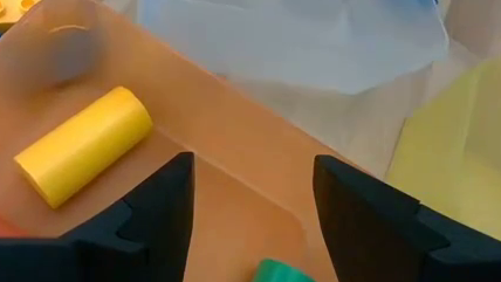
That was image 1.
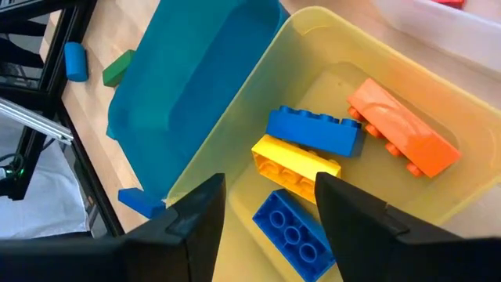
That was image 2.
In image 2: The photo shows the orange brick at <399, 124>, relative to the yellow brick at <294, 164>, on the right.
